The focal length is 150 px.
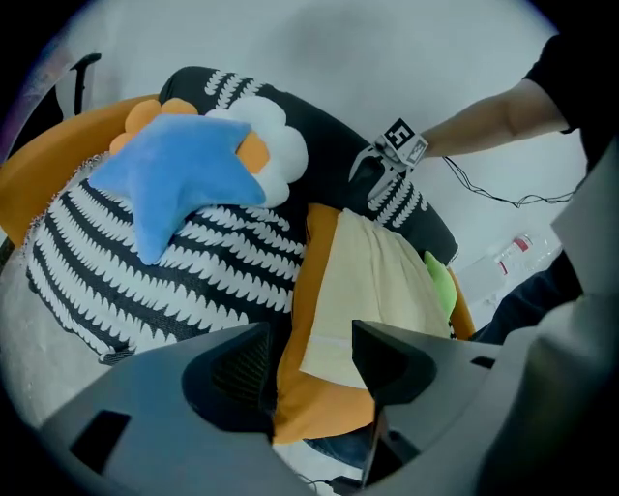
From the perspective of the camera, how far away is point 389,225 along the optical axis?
539 mm

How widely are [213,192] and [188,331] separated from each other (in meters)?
0.23

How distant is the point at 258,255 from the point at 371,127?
526mm

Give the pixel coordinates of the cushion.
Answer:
(305, 398)

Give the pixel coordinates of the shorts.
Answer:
[372,282]

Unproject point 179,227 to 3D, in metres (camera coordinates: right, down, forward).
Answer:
(-0.246, -0.043, 0.217)

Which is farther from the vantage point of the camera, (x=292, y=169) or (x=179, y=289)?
(x=292, y=169)

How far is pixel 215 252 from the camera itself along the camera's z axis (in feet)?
0.75

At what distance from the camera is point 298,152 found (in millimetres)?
370

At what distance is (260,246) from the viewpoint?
11.55 inches

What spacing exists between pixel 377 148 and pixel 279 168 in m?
0.26

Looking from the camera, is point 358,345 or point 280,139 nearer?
point 358,345

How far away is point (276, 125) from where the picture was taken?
317mm

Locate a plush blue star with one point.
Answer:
(169, 179)

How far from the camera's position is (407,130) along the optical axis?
8.48 inches

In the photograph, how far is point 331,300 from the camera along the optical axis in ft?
0.68

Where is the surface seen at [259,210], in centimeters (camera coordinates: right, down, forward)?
(-12.8, -9.8, 34.4)

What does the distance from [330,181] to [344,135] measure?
0.505ft

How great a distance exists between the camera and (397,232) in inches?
21.81

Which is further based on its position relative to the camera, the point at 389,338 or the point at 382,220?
the point at 382,220

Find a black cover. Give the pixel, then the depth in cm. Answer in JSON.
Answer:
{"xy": [194, 272], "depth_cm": 19.1}
